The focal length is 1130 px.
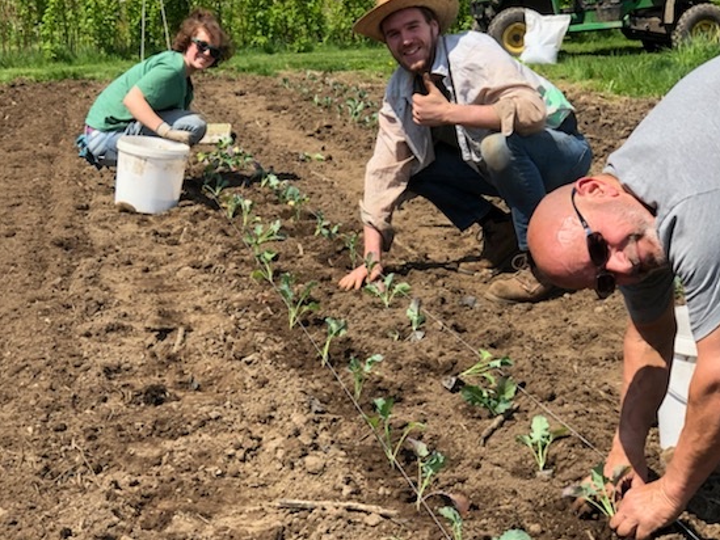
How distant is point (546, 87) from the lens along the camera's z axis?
523cm

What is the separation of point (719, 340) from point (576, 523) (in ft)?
3.49

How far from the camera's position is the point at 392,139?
518 centimetres

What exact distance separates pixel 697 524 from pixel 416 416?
110 centimetres

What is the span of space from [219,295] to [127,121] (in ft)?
6.98

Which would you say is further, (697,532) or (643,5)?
(643,5)

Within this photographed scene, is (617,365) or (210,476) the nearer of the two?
(210,476)

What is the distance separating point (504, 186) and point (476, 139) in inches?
9.9

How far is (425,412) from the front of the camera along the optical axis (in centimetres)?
409

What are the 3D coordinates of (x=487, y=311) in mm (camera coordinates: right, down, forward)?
(583, 190, 5209)

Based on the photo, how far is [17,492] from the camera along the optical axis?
3.58 metres

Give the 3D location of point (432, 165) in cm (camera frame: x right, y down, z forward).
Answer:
(35, -51, 558)

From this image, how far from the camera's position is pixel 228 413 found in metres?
4.18

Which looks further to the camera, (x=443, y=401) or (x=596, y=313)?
(x=596, y=313)

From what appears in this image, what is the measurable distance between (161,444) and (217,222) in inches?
109

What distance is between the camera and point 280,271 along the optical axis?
5.71 meters

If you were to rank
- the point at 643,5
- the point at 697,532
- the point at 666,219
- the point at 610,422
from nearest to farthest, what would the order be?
the point at 666,219, the point at 697,532, the point at 610,422, the point at 643,5

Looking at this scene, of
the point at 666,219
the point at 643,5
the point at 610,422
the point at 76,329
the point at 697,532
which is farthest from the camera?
the point at 643,5

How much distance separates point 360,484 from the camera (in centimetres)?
362

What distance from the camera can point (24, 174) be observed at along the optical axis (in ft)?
25.5

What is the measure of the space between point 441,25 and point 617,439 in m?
2.40

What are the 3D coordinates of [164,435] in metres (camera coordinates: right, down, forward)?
(-0.70, 0.60, 4.02)

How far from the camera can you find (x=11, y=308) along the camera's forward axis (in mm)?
5181
